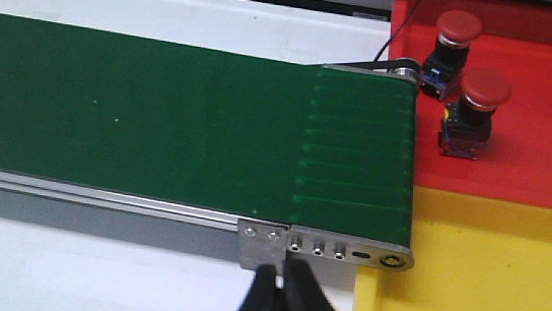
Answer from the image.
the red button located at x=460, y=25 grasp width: 4 centimeters
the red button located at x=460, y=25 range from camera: 43 centimeters
